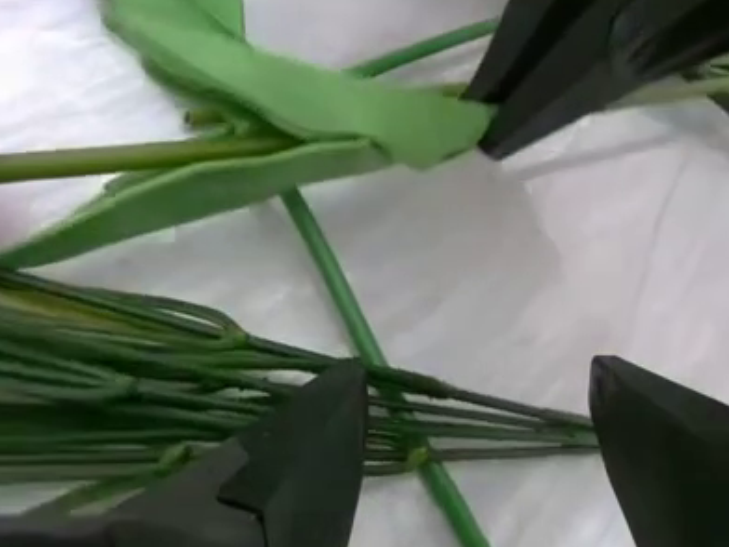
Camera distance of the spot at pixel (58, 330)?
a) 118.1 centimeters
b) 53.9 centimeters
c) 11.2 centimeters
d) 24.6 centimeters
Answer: c) 11.2 centimeters
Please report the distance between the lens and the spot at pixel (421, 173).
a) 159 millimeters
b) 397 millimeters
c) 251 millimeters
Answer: a) 159 millimeters
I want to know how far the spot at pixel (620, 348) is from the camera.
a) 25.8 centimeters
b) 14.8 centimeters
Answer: b) 14.8 centimeters
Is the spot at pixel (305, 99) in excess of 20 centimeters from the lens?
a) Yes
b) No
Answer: b) No
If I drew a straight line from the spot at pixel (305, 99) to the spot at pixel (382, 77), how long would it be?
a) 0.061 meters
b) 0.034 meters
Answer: a) 0.061 meters
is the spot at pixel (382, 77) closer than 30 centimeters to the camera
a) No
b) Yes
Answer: b) Yes
